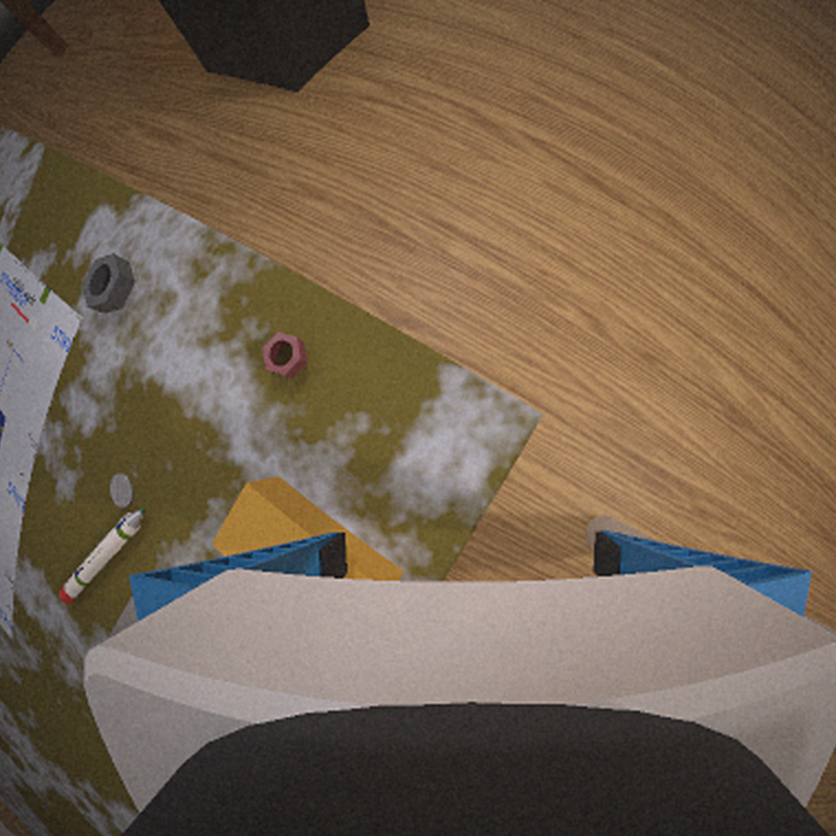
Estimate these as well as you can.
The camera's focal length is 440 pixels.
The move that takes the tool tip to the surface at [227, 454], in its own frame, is 5.0 in left, 1.4 in up and 1.6 in forward.
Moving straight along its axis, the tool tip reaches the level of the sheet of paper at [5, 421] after 1.4 in.
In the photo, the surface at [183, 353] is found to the left of the gripper.
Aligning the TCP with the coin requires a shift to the left.
